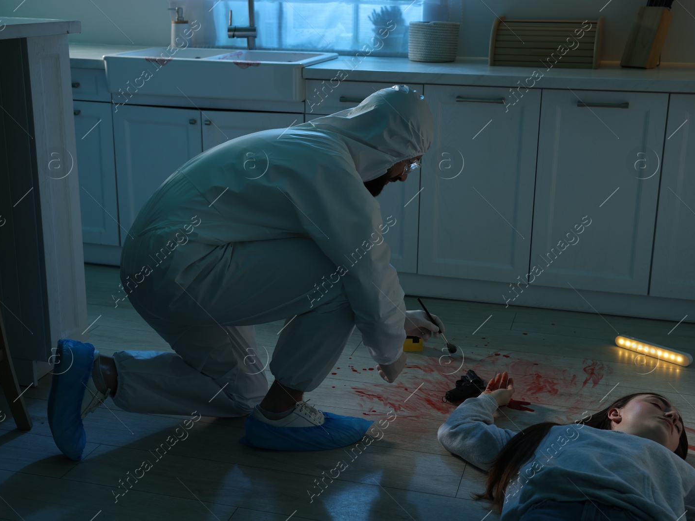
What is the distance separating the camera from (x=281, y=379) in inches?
66.8

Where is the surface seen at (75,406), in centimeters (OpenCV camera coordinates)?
(-62, 33, 166)

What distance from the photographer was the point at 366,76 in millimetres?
2625

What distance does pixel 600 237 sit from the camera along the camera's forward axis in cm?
261

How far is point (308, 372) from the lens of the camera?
5.53ft

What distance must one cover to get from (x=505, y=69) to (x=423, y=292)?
921 millimetres

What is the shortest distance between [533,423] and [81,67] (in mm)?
2233

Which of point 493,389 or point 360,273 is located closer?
point 360,273

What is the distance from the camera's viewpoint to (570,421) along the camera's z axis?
74.9 inches

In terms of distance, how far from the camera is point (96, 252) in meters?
3.18

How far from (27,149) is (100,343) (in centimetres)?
73

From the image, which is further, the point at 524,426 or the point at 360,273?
the point at 524,426

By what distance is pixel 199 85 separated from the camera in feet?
9.15

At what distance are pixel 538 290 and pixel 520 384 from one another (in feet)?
2.32

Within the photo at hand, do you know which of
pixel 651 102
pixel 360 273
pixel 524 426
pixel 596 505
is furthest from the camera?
pixel 651 102

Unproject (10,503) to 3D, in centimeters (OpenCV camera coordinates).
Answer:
(-72, 52, 154)

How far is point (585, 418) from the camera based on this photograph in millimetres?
1844

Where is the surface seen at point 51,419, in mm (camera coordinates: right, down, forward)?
(-676, 364, 1650)

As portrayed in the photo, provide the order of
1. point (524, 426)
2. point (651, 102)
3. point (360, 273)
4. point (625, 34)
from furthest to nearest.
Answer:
1. point (625, 34)
2. point (651, 102)
3. point (524, 426)
4. point (360, 273)

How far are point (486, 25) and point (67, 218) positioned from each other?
191 cm

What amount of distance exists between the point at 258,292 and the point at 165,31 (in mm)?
2274

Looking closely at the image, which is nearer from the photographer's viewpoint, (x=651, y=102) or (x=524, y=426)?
(x=524, y=426)

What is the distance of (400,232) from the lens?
2.81 meters
